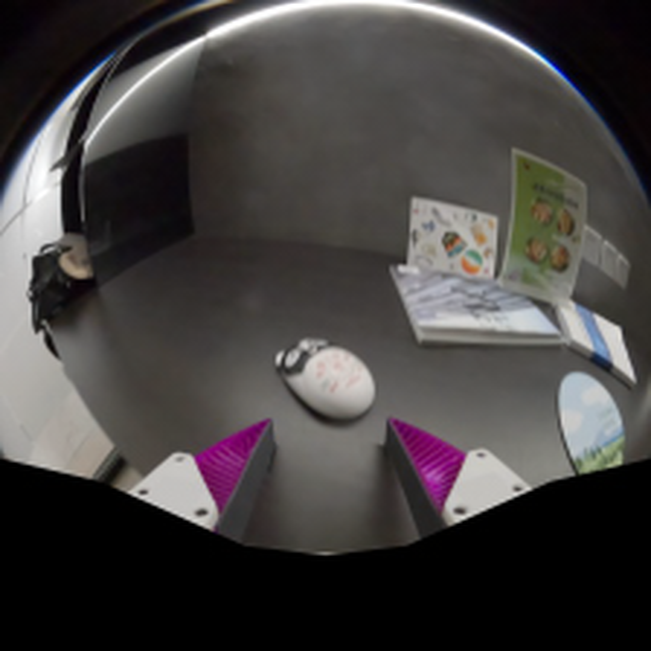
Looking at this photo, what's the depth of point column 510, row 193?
around 0.390 metres
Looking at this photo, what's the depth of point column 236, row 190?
around 0.630 metres
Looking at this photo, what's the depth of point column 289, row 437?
around 0.194 metres
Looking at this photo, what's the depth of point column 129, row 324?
around 0.325 metres
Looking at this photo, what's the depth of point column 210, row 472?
around 0.090 metres
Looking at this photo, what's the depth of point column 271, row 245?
around 0.630 metres
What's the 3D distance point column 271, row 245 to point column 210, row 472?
around 0.610 metres
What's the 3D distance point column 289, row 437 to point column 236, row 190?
around 0.688 metres
